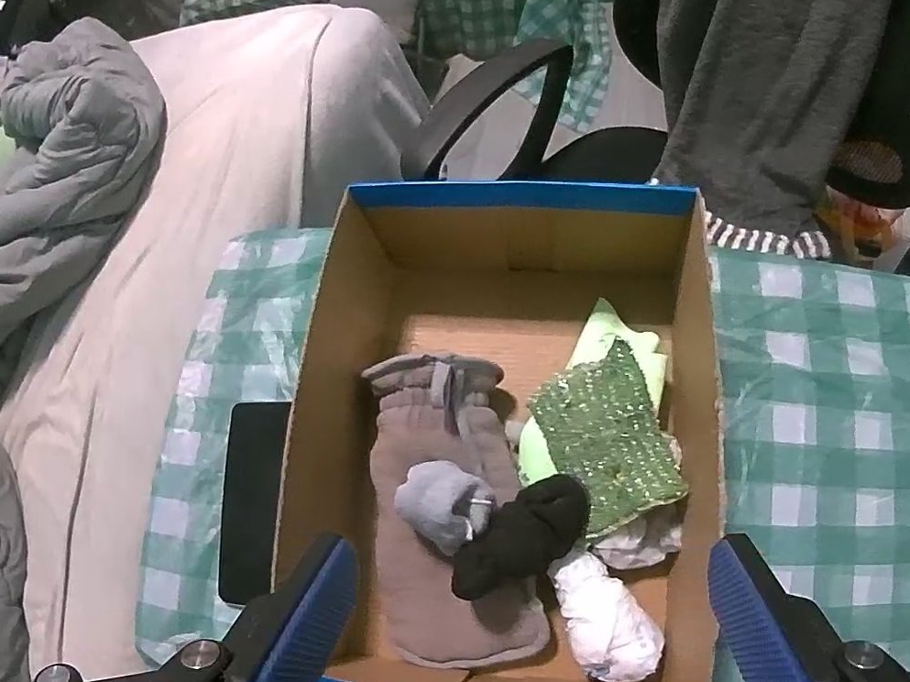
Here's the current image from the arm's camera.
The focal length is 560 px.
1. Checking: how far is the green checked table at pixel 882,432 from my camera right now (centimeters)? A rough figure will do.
37
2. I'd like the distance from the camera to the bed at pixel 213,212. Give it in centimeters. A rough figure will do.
79
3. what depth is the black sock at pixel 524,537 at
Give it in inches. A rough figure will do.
12
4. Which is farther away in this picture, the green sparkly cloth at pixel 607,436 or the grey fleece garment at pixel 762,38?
grey fleece garment
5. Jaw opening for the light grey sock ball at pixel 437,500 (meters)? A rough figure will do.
0.05
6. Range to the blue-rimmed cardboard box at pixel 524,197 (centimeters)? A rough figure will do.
33
